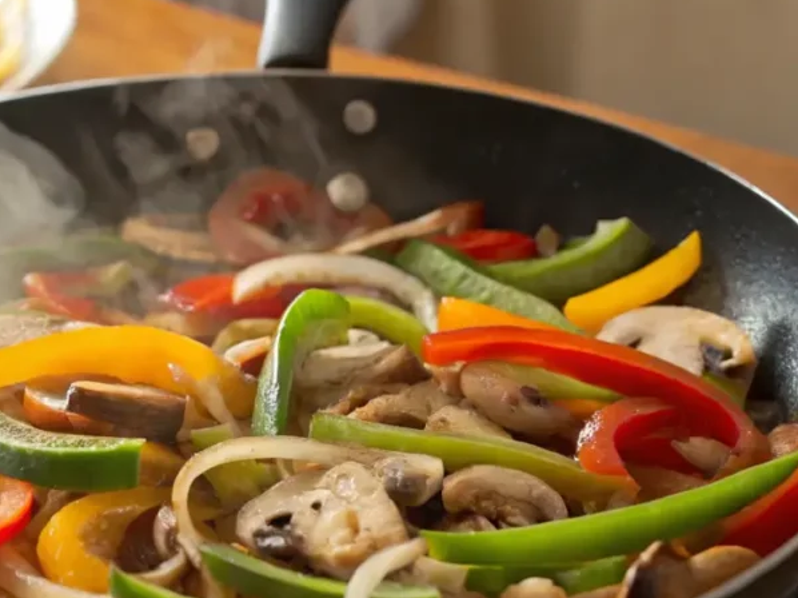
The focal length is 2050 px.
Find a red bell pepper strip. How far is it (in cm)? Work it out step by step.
Position in the image: (613, 375)
Edge pixels: (426, 338), (765, 438)
Apparent size = √((765 - 426)² + (438 - 338)²) = 353 px
Real size ≈ 8.2 cm
Distance = focal length × real size / apparent size = 2050 × 8.2 / 353 = 47.6 cm
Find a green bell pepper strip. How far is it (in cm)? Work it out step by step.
Position in the image: (471, 454)
Edge pixels: (310, 421), (625, 486)
Apparent size = √((625 - 310)² + (486 - 421)²) = 322 px
Real size ≈ 7.1 cm
Distance = focal length × real size / apparent size = 2050 × 7.1 / 322 = 45.2 cm
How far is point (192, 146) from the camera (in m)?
0.59
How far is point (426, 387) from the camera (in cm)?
48.4
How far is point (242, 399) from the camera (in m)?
0.49
